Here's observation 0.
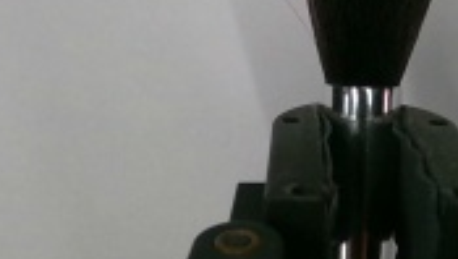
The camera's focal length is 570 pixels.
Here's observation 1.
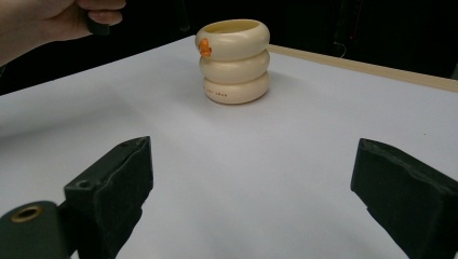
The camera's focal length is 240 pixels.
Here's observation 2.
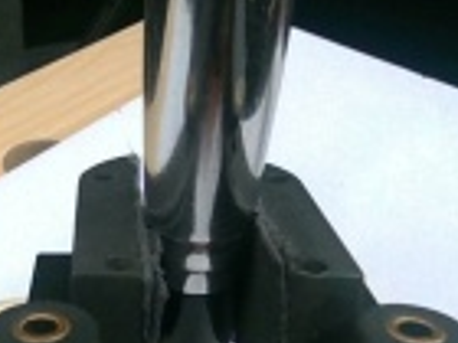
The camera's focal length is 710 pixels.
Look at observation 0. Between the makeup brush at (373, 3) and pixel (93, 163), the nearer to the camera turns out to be the makeup brush at (373, 3).
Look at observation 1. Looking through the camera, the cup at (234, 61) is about 302 mm away.
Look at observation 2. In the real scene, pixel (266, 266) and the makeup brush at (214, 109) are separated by 20 mm, point to point.
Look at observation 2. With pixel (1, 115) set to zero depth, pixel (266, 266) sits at -369 mm.
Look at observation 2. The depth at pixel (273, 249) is 83 mm.
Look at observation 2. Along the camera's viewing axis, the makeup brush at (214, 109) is 78 mm out.
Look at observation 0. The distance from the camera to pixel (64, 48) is 153 mm.
